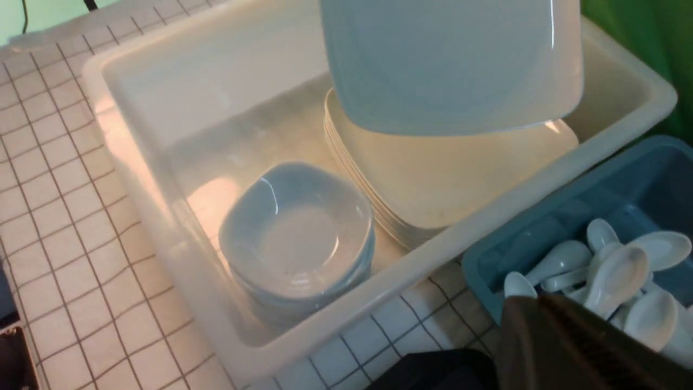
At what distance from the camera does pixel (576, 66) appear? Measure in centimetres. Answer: 41
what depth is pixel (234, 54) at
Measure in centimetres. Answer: 62
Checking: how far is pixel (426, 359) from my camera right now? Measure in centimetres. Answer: 49
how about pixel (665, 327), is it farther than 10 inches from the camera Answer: Yes
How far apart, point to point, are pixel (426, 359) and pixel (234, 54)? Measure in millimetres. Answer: 430
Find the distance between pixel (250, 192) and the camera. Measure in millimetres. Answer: 458
